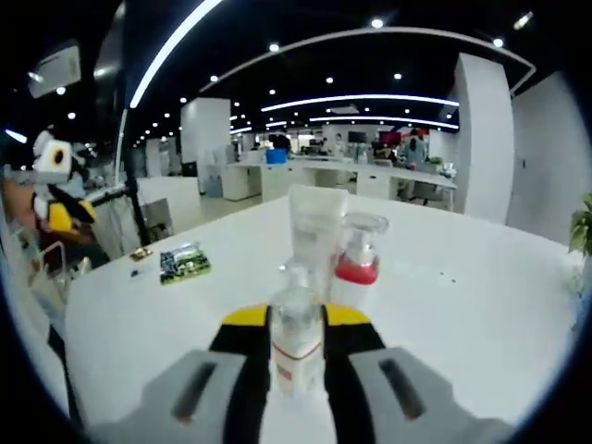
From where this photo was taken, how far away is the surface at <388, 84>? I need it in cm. 320.8 cm from the camera.
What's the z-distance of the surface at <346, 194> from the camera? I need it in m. Approximately 0.157 m.
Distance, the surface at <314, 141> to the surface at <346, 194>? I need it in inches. Close to 218.9 in.
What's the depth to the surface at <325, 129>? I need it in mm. 5125 mm, roughly.
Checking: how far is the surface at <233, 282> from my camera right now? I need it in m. Somewhere near 0.326 m.
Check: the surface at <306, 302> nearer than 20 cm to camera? yes
